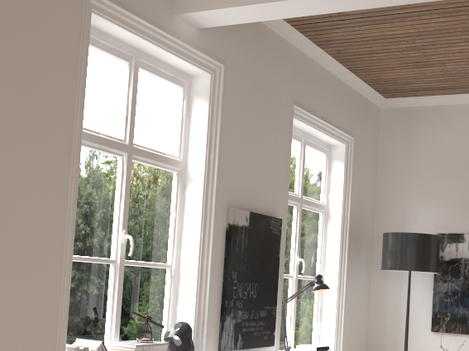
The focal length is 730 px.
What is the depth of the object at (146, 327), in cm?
400.4
